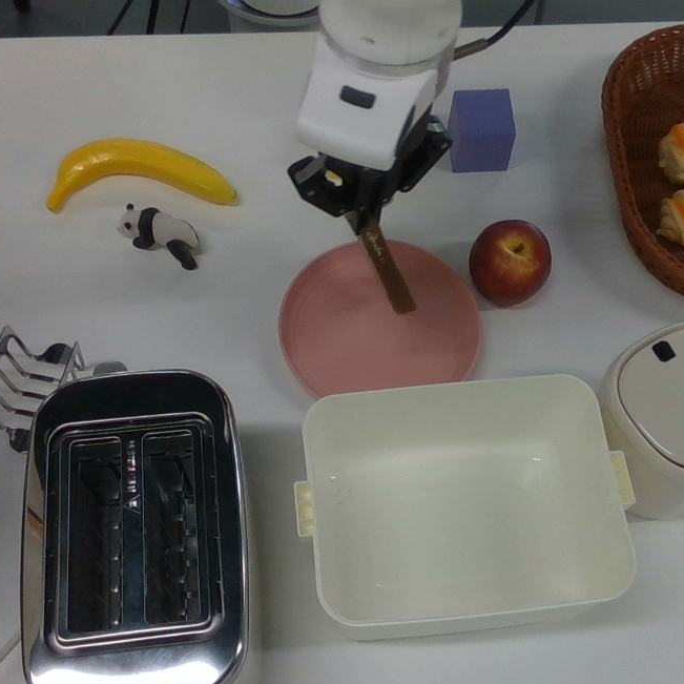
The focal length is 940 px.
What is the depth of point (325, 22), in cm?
56.9
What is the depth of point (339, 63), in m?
0.570
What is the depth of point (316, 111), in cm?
56.6
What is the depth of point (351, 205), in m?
0.740
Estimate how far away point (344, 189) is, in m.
0.736
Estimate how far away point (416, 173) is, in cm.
73.5
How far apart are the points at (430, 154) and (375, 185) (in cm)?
5.2
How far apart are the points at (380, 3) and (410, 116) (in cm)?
7.7
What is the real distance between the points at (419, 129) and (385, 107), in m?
0.085
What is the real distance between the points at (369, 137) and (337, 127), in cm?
2.0
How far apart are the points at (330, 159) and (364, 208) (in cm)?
7.9
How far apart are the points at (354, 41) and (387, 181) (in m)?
0.170
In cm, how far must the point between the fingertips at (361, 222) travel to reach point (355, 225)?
1.5
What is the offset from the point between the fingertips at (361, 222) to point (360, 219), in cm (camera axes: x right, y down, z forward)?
-0.1, 0.2, -2.7
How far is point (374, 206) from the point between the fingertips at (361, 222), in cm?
3.3
